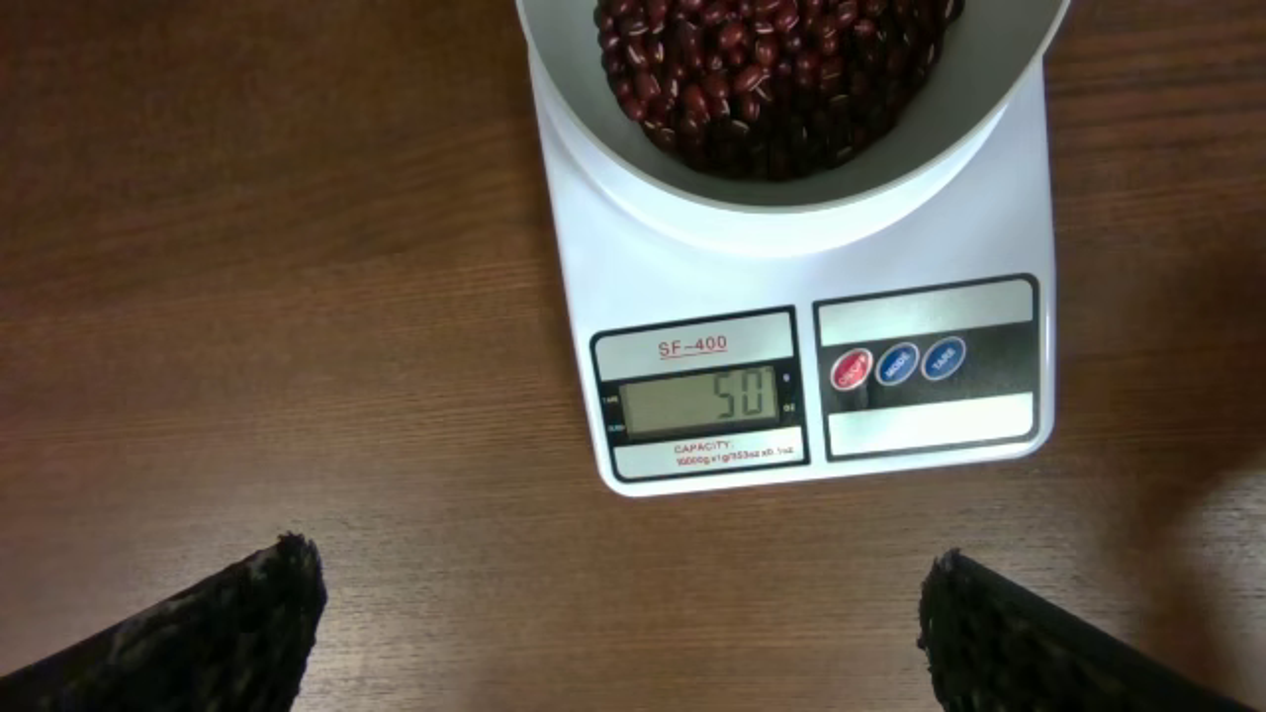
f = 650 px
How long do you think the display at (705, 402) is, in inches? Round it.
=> About 2 in
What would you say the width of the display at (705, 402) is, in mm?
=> About 19 mm
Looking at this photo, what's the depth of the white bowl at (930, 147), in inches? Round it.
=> About 6 in
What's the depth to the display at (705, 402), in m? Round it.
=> About 0.22 m
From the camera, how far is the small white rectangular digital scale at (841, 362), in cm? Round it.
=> About 21 cm
